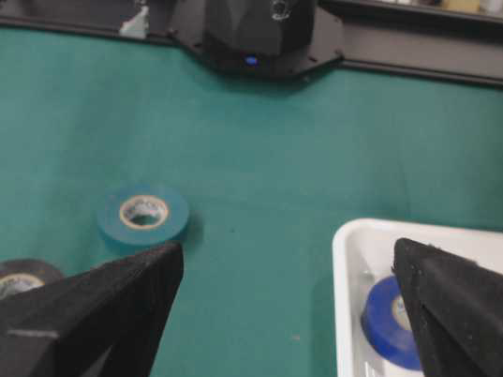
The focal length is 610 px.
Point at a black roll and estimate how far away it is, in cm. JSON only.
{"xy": [19, 278], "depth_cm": 41.7}
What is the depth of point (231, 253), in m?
0.477
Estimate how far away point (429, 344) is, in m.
0.129
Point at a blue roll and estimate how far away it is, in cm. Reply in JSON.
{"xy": [384, 324], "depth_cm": 41.9}
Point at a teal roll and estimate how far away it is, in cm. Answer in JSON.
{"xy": [143, 212], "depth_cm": 48.5}
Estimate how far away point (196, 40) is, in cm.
65.4
